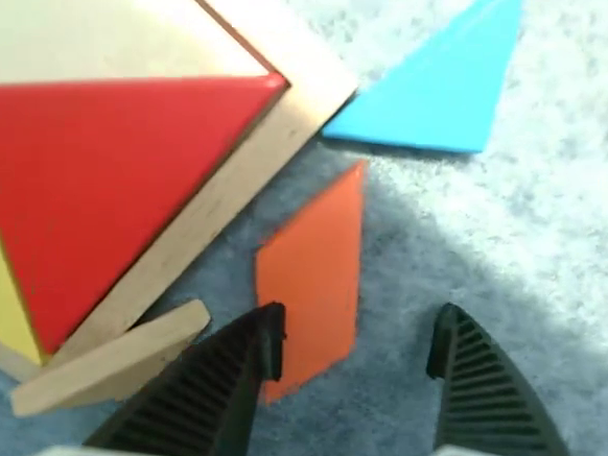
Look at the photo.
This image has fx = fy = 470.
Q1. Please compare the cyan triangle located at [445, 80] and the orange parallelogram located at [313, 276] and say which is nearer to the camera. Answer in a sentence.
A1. Comparing how far the cyan triangle located at [445, 80] and the orange parallelogram located at [313, 276] are from the camera, the nearer is the cyan triangle.

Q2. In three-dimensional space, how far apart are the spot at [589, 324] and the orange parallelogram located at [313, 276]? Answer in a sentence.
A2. The direct distance between the spot at [589, 324] and the orange parallelogram located at [313, 276] works out to 7.6cm.

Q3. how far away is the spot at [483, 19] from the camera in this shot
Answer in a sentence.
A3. The spot at [483, 19] is at a depth of 8.9cm.

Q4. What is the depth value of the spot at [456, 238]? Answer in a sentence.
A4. The z-distance from the camera to the spot at [456, 238] is 11.7cm.

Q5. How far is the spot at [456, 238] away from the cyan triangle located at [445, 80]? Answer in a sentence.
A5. The vector from the spot at [456, 238] to the cyan triangle located at [445, 80] has a length of 4.1cm.

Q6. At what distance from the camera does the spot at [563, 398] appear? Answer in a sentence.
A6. From where the picture was taken, the spot at [563, 398] is about 13.6cm away.

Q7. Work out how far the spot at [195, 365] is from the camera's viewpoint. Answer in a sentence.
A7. The spot at [195, 365] appears at a camera distance of 9.6cm.

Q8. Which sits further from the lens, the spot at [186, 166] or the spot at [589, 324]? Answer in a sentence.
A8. Out of the spot at [589, 324] and the spot at [186, 166], the one further from the camera is the spot at [589, 324].

